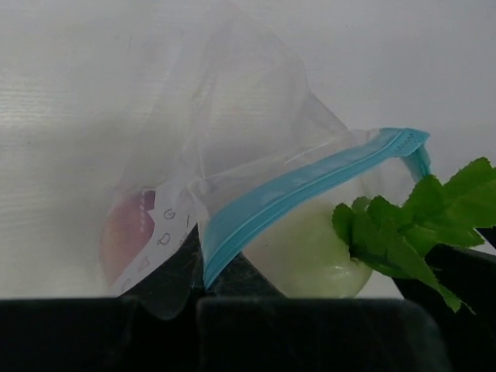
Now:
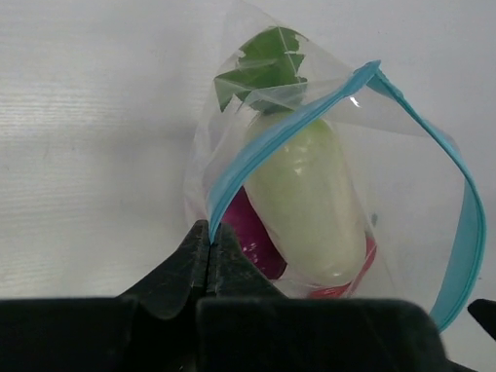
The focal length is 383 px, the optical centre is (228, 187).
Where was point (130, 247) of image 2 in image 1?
[95, 250]
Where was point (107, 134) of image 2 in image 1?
[67, 127]
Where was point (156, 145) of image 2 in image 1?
[122, 139]
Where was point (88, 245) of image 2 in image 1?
[47, 250]
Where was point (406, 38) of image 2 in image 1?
[370, 32]
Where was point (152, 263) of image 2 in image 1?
[120, 266]
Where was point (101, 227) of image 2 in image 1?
[63, 229]
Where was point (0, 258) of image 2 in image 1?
out of view
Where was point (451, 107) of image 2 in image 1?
[412, 101]
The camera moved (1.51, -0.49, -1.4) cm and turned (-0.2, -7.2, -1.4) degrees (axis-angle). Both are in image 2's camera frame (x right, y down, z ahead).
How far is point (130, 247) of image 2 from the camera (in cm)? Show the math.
Match in image 1: (95, 250)
Lens distortion: small
Corrected for the turn = (95, 250) rotated by (0.2, 7.2, 1.4) degrees = (146, 244)
Disparity in x = 146 − 130 = 16 px
Pixels from centre = 146 − 228 = -82 px
Depth = (focal length × move right − pixels from centre × move ahead) / disparity = (383 × 1.51 − (-82) × (-1.4)) / 16 = (578.33 − 114.8) / 16 = 463.53 / 16 = 29.0 cm
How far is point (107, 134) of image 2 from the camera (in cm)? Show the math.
Match in image 1: (67, 127)
Lens distortion: small
Corrected for the turn = (67, 127) rotated by (0.2, 7.2, 1.4) degrees = (122, 125)
Disparity in x = 122 − 107 = 15 px
Pixels from centre = 122 − 228 = -106 px
Depth = (focal length × move right − pixels from centre × move ahead) / disparity = (383 × 1.51 − (-106) × (-1.4)) / 15 = (578.33 − 148.4) / 15 = 429.93 / 15 = 28.7 cm
